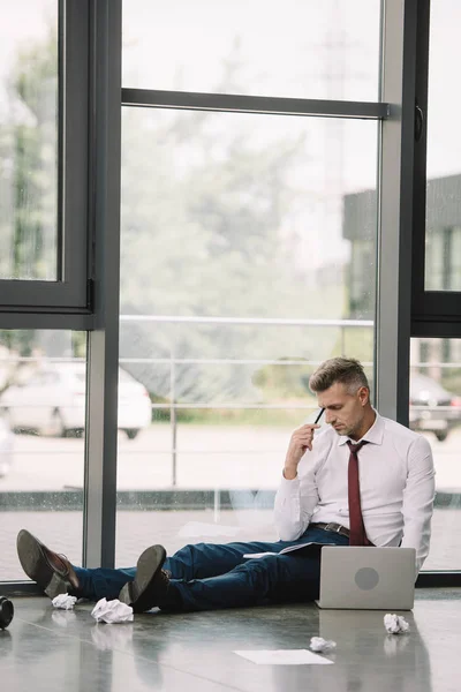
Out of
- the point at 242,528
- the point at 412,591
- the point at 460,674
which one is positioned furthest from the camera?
the point at 242,528

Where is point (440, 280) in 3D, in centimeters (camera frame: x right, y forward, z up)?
(89, 720, 28)

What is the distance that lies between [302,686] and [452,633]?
1178mm

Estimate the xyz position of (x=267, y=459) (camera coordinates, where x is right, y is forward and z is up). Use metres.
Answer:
(0.15, 7.02, -0.47)

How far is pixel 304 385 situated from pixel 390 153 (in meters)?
1.02

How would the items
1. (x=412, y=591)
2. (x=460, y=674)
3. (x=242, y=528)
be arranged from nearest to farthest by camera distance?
(x=460, y=674)
(x=412, y=591)
(x=242, y=528)

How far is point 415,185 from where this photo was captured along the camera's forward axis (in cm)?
708

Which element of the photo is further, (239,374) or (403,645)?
(239,374)

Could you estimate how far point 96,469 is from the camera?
6.59 m

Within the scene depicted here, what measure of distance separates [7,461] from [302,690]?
245cm

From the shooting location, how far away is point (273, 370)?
6.99 m

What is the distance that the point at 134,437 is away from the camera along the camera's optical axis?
6.77 meters

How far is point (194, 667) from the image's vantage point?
4713 millimetres

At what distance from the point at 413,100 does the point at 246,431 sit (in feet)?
4.97

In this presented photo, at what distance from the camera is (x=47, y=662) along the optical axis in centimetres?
477

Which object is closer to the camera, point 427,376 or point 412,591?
point 412,591

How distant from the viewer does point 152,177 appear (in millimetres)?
6793

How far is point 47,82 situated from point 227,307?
1.16 meters

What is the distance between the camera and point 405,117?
6.92 metres

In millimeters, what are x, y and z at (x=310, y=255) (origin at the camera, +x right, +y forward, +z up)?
(332, 7043, 375)

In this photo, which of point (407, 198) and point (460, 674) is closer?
point (460, 674)

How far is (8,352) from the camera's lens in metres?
6.54

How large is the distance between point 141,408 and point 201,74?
1.36 meters
